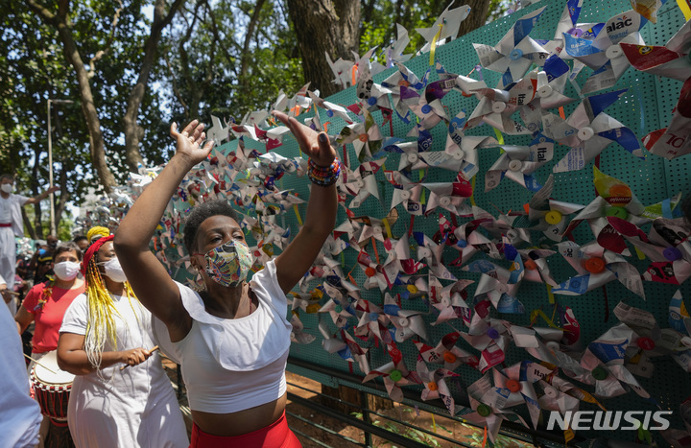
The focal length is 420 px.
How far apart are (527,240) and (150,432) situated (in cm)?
206

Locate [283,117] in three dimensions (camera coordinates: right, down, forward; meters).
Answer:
(-0.23, -0.39, 1.54)

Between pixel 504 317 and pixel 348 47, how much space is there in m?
2.81

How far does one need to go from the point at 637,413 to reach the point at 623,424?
0.07 metres

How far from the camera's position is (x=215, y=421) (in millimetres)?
1479

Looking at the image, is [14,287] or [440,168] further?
[14,287]

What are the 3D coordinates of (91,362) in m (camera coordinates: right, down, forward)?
(-1.25, 0.68, 2.05)

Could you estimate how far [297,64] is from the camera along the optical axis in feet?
33.3

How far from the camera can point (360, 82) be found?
209 cm

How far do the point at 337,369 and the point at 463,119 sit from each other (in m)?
1.76

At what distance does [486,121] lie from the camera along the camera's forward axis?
1.68m

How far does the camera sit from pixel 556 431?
1.70 metres

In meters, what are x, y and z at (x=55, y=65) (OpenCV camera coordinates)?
(-8.52, -4.65, 12.19)

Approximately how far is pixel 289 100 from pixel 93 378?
6.52 ft

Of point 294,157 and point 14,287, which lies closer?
point 294,157

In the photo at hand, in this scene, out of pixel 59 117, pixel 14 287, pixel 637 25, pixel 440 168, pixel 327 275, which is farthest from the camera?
pixel 59 117

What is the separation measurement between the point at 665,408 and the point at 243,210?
2.92 meters

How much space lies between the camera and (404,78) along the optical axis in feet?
6.29

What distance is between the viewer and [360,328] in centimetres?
236

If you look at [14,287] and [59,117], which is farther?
[59,117]

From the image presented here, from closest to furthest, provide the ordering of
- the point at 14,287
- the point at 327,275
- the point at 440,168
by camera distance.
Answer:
the point at 440,168 < the point at 327,275 < the point at 14,287

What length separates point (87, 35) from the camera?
11516 mm

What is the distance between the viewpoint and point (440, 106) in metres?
1.84
